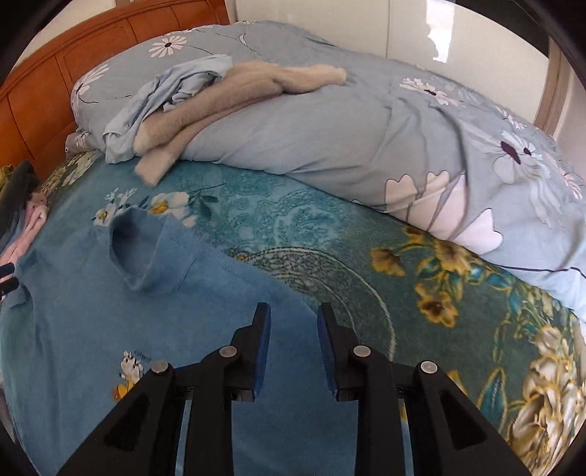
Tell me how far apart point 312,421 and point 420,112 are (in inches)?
13.84

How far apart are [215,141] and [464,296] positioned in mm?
303

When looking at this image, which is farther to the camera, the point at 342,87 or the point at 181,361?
the point at 342,87

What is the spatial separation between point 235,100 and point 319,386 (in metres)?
0.33

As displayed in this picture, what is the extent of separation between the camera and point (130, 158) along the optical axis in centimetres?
32.6

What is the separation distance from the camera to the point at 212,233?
0.20 metres

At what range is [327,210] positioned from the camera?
0.650ft

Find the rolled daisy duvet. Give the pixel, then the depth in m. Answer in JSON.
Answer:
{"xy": [330, 139], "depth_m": 0.205}

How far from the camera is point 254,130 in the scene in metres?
0.22

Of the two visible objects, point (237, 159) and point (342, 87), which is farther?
point (342, 87)

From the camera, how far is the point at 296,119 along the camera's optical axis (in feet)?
0.74

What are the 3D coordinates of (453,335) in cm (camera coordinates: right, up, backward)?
(11.8, -6.1, -12.4)

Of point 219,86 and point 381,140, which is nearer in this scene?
point 381,140

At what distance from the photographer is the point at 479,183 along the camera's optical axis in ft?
0.48

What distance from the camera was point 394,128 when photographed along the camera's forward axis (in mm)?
205

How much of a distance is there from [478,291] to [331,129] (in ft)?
0.70

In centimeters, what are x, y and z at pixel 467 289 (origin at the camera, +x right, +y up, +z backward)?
(14.3, -3.1, -14.1)

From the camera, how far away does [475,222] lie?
0.14 meters
